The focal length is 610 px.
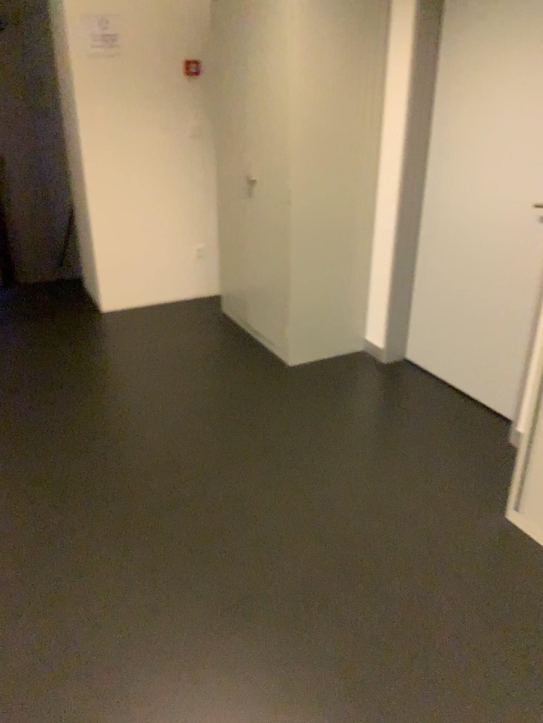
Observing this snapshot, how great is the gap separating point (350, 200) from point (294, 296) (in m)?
0.57

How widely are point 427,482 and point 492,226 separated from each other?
1199mm

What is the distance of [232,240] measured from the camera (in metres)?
3.99

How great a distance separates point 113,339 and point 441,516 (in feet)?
7.48

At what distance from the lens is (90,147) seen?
3.72 meters

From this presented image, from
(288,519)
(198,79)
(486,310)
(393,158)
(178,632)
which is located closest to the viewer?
(178,632)

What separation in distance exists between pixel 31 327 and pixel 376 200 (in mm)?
2258

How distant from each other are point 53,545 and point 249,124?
2415 millimetres

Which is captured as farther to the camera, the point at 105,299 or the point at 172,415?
the point at 105,299

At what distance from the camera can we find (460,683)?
161 cm

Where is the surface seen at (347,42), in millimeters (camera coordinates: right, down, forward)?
(358, -1439, 2816)

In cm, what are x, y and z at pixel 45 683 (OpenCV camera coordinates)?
(-59, 87, 160)

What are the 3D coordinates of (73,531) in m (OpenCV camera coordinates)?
(-0.69, 0.62, 2.13)

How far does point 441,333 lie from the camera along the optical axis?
10.5 ft

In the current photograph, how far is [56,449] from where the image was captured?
2607 millimetres

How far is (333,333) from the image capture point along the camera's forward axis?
3447mm

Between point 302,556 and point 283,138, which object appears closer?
point 302,556

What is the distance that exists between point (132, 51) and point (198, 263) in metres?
1.40

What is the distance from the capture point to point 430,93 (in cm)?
291

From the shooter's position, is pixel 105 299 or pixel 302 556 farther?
pixel 105 299

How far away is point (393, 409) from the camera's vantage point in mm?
2955

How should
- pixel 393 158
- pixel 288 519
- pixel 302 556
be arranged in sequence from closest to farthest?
pixel 302 556 < pixel 288 519 < pixel 393 158

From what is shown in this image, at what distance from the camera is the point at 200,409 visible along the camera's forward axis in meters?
2.93
